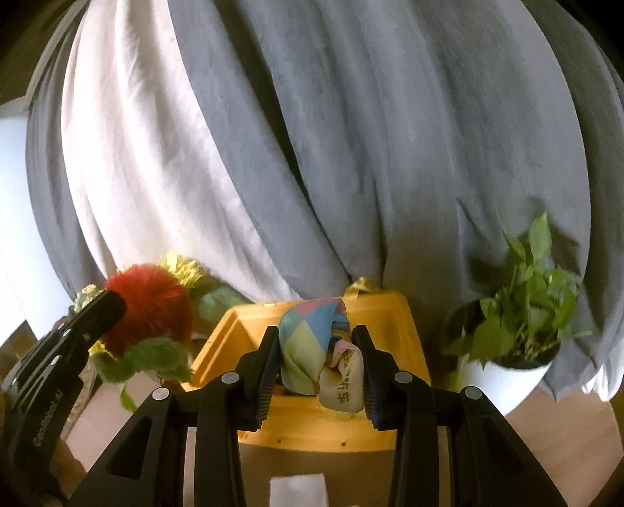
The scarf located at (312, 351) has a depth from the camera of 10.0 centimeters.
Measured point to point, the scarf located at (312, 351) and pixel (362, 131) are 28.4 centimeters apart.
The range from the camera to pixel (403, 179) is 22.9 centimeters.
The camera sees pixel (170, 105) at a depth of 29.2 centimeters.
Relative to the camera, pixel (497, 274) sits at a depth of 31.4 centimeters.
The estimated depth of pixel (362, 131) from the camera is 27.4 centimeters.
